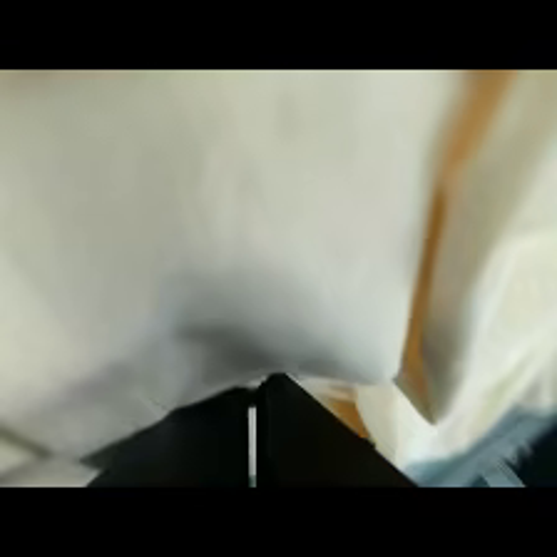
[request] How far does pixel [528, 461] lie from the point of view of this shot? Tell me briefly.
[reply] About 21.6 inches from the camera.
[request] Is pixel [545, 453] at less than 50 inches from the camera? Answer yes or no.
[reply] yes
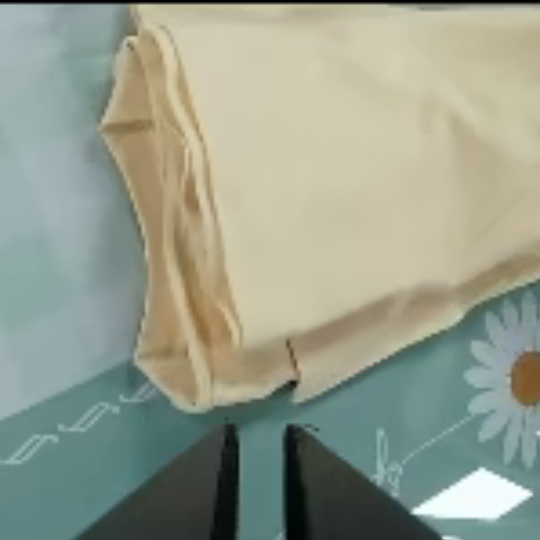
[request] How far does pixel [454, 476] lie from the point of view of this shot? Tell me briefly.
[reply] About 21.9 inches from the camera.
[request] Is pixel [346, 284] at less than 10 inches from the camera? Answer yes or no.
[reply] no
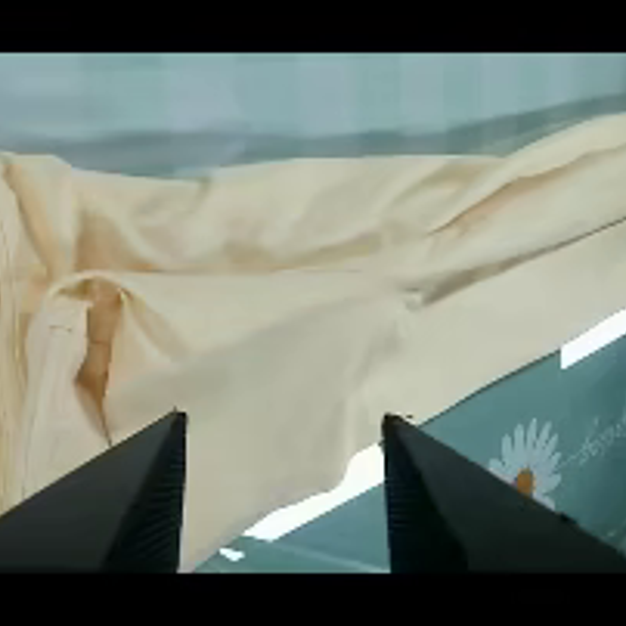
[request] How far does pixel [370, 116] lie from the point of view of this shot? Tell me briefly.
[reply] About 16.2 inches from the camera.
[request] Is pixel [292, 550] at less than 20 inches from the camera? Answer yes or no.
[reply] yes
